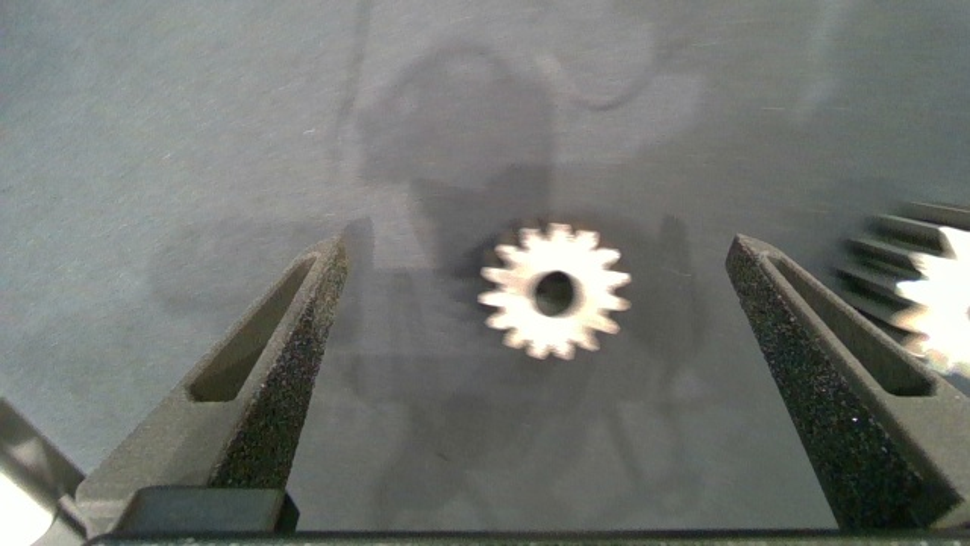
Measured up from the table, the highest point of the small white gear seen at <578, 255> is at 1.0 inches.
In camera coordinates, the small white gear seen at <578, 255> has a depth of 5.5 inches.
